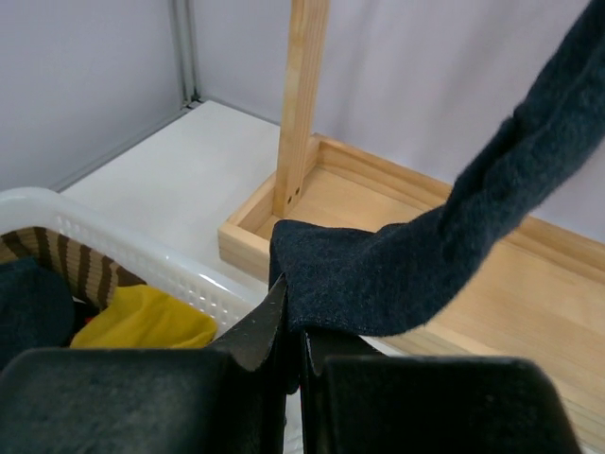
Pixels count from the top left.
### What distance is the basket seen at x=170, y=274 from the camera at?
about 0.297 meters

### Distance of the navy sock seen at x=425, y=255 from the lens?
about 0.094 meters

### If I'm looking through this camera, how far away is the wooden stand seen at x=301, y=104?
about 0.374 meters

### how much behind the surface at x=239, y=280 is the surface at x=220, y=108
about 0.249 meters

